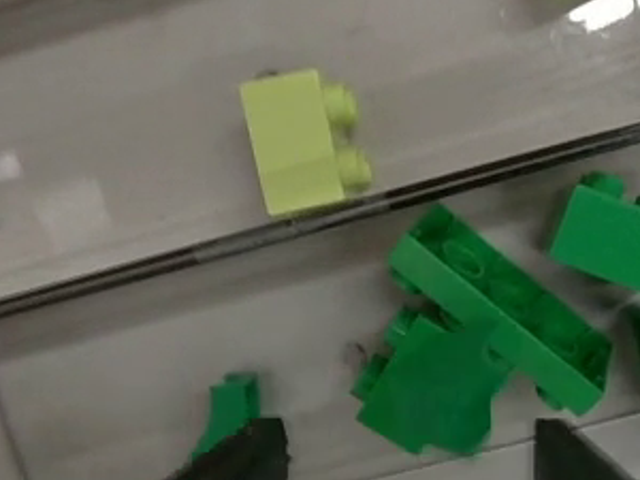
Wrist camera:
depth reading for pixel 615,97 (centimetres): 22
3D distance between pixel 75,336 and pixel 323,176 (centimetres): 10
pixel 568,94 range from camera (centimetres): 22
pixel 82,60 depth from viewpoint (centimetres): 25
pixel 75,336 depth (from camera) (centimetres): 25
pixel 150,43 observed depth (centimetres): 24
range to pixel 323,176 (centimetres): 20
